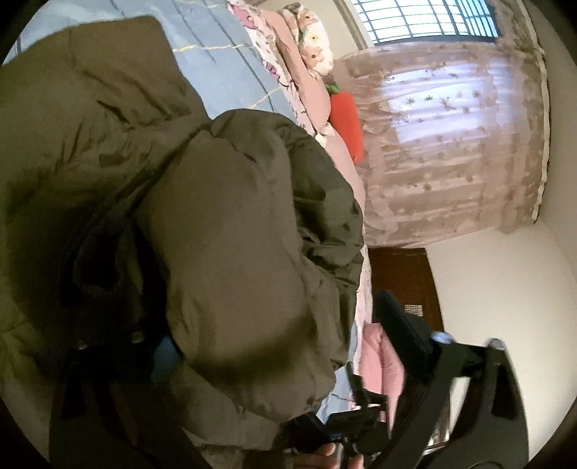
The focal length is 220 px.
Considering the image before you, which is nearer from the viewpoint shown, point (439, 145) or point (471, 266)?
point (439, 145)

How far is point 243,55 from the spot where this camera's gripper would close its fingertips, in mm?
563

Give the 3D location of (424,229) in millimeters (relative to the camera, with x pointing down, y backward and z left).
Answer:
(14, -1689, -1201)

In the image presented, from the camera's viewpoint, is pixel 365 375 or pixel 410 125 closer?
pixel 365 375

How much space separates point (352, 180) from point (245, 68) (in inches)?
38.59

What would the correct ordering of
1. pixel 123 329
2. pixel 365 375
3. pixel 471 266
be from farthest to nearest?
1. pixel 471 266
2. pixel 365 375
3. pixel 123 329

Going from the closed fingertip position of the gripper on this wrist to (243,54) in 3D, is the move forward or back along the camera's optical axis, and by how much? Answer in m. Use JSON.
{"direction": "forward", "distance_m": 0.291}

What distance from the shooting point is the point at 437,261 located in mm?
1669

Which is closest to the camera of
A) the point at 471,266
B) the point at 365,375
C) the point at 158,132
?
the point at 158,132

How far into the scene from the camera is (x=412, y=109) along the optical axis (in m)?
1.099

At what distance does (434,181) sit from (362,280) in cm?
94.4

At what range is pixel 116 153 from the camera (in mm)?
97

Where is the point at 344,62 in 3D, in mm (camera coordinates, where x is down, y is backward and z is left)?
(-977, -1010, -333)

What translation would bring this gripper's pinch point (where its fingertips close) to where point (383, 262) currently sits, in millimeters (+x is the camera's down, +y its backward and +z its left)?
(273, -1709, -852)

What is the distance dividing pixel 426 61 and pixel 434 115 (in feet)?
1.233

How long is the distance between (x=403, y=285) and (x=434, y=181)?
2.869 ft

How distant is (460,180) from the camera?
1315 millimetres

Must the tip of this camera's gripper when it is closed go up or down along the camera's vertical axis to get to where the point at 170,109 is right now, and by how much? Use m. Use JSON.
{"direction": "up", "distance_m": 0.134}

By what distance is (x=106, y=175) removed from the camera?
0.089 metres

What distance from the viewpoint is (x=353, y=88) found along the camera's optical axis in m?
1.112

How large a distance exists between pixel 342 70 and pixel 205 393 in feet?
4.775

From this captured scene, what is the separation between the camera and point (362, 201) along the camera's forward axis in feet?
4.769

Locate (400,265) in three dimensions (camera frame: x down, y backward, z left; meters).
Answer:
(0.328, -1.773, -0.993)

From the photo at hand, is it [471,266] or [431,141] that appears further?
[471,266]

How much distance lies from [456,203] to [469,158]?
41.9 centimetres

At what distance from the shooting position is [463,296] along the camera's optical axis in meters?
1.315

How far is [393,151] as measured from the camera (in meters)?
1.339
